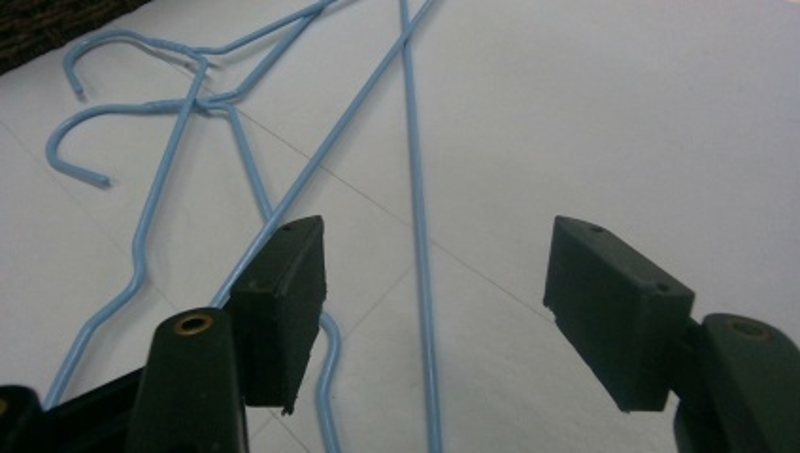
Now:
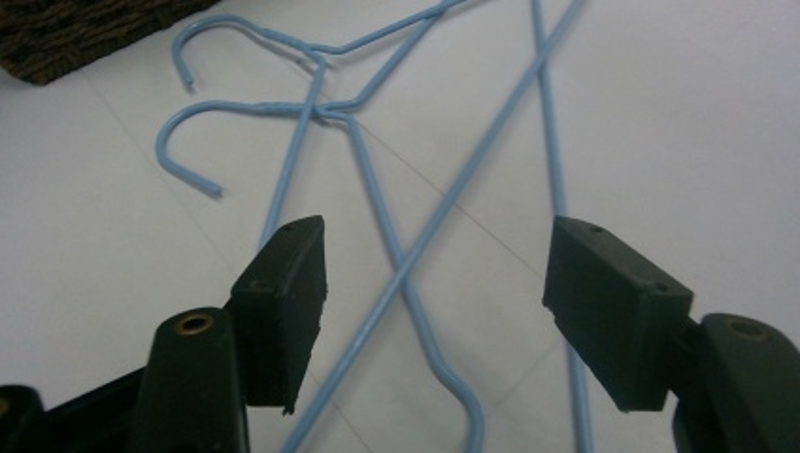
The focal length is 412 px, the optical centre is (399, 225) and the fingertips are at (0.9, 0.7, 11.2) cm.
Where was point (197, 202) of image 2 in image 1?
[86, 194]
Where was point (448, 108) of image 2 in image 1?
[321, 90]
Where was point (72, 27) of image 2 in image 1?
out of view
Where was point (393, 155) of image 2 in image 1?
[270, 135]
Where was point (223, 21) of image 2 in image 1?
[114, 36]
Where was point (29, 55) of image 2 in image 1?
out of view
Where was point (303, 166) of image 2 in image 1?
[187, 152]
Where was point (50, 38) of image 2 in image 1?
out of view
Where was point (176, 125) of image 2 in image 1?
[67, 130]
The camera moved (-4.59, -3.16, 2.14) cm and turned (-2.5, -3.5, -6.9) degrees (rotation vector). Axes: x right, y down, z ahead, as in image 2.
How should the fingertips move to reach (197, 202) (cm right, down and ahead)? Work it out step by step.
Same point in image 1: (86, 194)
Lens distortion: small
Without the rotation = (86, 194) rotated by (2.5, 3.5, 6.9) degrees = (129, 143)
Disparity in x = 129 - 197 = -68 px
Pixels from centre = 129 - 399 = -270 px
Depth = (focal length * move right - pixels from centre * move ahead) / disparity = (412 * (-4.59) - (-270) * 2.14) / (-68) = (-1891.08 - (-577.8)) / (-68) = -1313.28 / (-68) = 19.3 cm
Right of the camera = (x - centre x) * depth / focal length = (197 - 399) * 19.3 / 412 = -9.5 cm
Down from the camera = (y - centre y) * depth / focal length = (202 - 225) * 19.3 / 412 = -1.1 cm
From the fingertips = (right, down, depth) - fingertips = (-9.5, -1.1, 19.3) - (0.9, 0.7, 11.2) = (-10.4, -1.8, 8.1) cm
Between the fingers? no
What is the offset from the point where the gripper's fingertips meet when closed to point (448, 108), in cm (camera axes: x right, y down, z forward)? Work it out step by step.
Same point in image 1: (321, 90)
Lens distortion: small
Without the rotation = (321, 90) rotated by (2.5, 3.5, 6.9) degrees = (364, 64)
Disparity in x = 364 - 448 = -84 px
Pixels from centre = 364 - 399 = -35 px
Depth = (focal length * move right - pixels from centre * move ahead) / disparity = (412 * (-4.59) - (-35) * 2.14) / (-84) = (-1891.08 - (-74.9)) / (-84) = -1816.18 / (-84) = 21.6 cm
Right of the camera = (x - centre x) * depth / focal length = (448 - 399) * 21.6 / 412 = 2.6 cm
Down from the camera = (y - centre y) * depth / focal length = (108 - 225) * 21.6 / 412 = -6.1 cm
From the fingertips = (right, down, depth) - fingertips = (2.6, -6.1, 21.6) - (0.9, 0.7, 11.2) = (1.7, -6.8, 10.4) cm
Between the fingers? no
